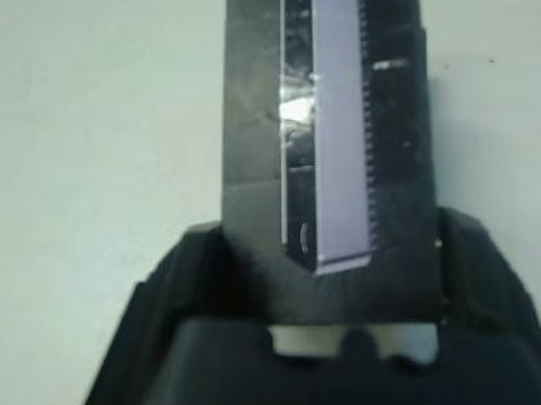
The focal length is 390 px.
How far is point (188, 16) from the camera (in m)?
0.206
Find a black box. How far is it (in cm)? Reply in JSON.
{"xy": [329, 211], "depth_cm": 9.5}
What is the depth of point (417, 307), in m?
0.089
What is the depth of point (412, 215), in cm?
9.3
